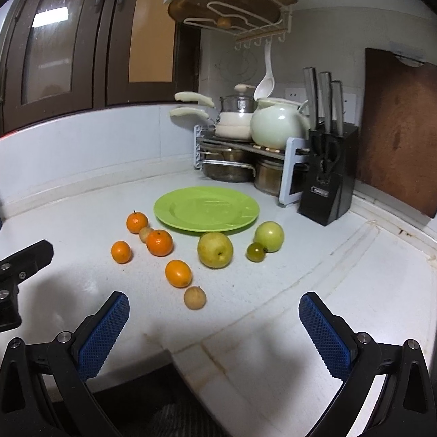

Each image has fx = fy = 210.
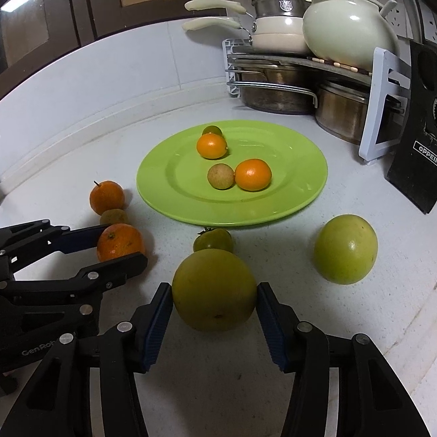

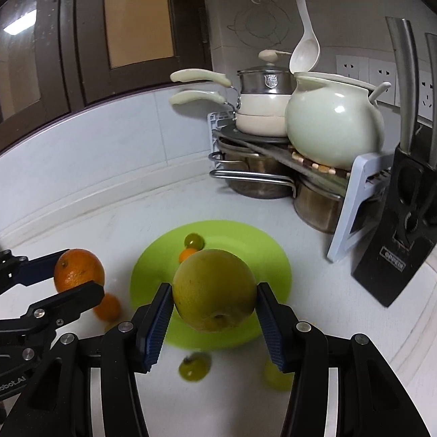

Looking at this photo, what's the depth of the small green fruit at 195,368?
6.8 in

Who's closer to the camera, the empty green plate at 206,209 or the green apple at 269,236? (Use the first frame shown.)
the green apple

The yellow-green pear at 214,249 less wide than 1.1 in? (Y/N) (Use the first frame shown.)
N

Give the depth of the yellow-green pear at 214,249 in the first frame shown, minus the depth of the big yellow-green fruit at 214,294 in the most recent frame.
6.8 in

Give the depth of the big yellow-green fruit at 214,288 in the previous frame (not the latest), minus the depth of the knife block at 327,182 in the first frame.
-11.2 in

